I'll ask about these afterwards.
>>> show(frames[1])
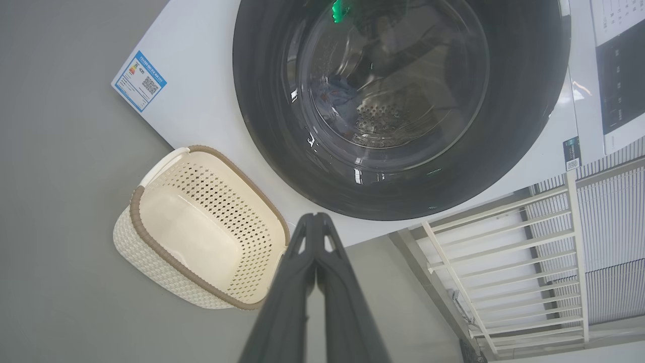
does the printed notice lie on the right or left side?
left

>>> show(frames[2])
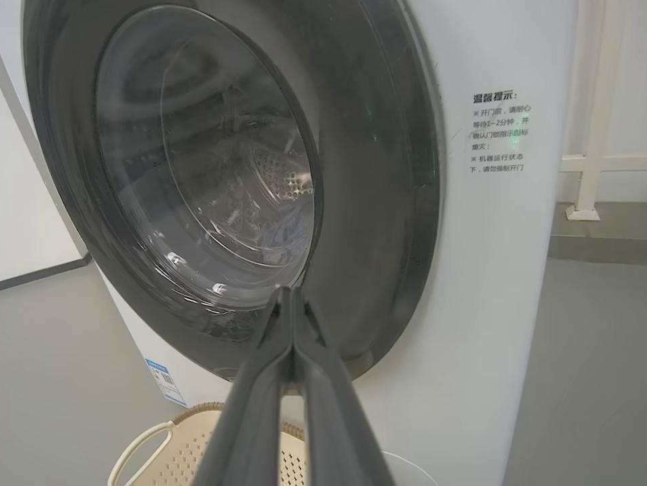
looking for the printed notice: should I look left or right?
right

